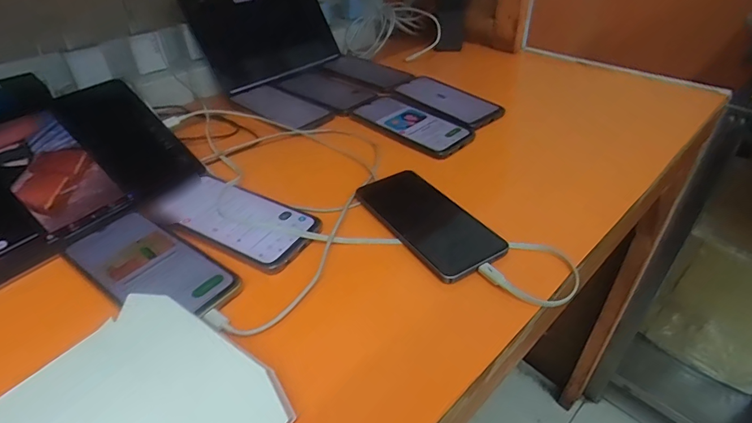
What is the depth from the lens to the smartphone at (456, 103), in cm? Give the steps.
Opposite edges: (403, 83), (494, 120)
Physical span across the line of sight ≈ 15.0 cm
Apparent span = √((494 − 403)² + (120 − 83)²) = 98 px
Focal length ≈ 430 px
Distance = focal length × physical span ÷ apparent span = 430 × 15.0 ÷ 98 = 65.8 cm
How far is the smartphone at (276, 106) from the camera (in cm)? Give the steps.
Opposite edges: (230, 98), (333, 115)
Physical span across the line of sight ≈ 16.0 cm
Apparent span = √((333 − 230)² + (115 − 98)²) = 104 px
Distance = focal length × physical span ÷ apparent span = 430 × 16.0 ÷ 104 = 66.2 cm
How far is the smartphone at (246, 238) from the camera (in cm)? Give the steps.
Opposite edges: (170, 192), (301, 250)
Physical span across the line of sight ≈ 14.6 cm
Apparent span = √((301 − 170)² + (250 − 192)²) = 143 px
Distance = focal length × physical span ÷ apparent span = 430 × 14.6 ÷ 143 = 43.9 cm
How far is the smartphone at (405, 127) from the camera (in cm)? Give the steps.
Opposite edges: (359, 106), (462, 148)
Physical span across the line of sight ≈ 15.5 cm
Apparent span = √((462 − 359)² + (148 − 106)²) = 111 px
Distance = focal length × physical span ÷ apparent span = 430 × 15.5 ÷ 111 = 60.0 cm
